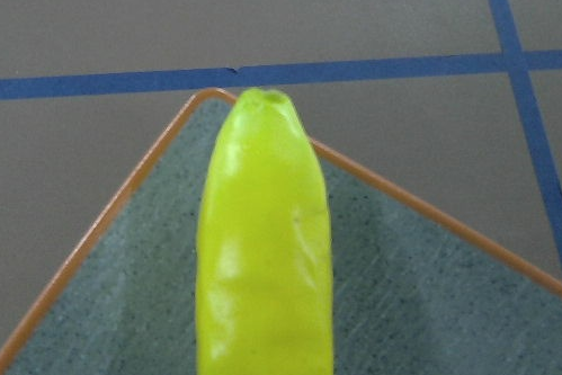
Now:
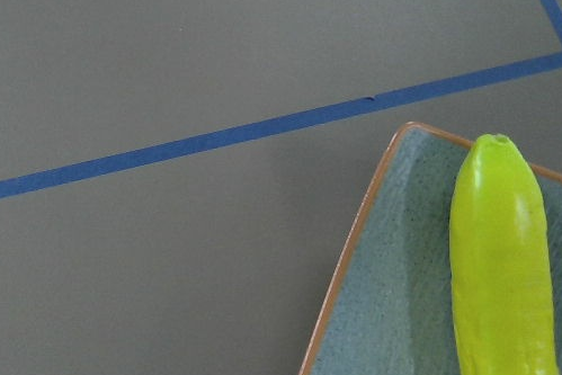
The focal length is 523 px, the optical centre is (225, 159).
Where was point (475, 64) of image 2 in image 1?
[377, 51]
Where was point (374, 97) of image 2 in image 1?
[237, 70]
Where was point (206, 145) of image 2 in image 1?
[3, 94]
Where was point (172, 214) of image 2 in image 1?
out of view
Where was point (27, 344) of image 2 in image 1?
out of view
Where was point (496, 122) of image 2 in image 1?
[386, 126]
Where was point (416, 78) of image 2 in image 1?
[296, 55]
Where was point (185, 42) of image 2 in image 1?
out of view
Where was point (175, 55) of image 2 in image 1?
out of view
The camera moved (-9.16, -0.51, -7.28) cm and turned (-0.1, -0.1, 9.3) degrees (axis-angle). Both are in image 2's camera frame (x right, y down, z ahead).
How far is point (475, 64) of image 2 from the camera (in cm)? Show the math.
Match in image 1: (377, 51)
Lens distortion: small
Corrected for the turn = (377, 51) rotated by (0.1, 0.1, -9.3) degrees = (359, 27)
Disparity in x = 359 - 475 = -116 px
Pixels from centre = 359 - 225 = 134 px
Depth = (focal length * move right - pixels from centre * move ahead) / disparity = (523 * (-9.16) - 134 * (-7.28)) / (-116) = (-4790.68 - (-975.52)) / (-116) = -3815.16 / (-116) = 32.9 cm
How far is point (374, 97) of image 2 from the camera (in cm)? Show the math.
Match in image 1: (237, 70)
Lens distortion: small
Corrected for the turn = (237, 70) rotated by (0.1, 0.1, -9.3) degrees = (223, 68)
Disparity in x = 223 - 374 = -151 px
Pixels from centre = 223 - 225 = -2 px
Depth = (focal length * move right - pixels from centre * move ahead) / disparity = (523 * (-9.16) - (-2) * (-7.28)) / (-151) = (-4790.68 - 14.56) / (-151) = -4805.24 / (-151) = 31.8 cm
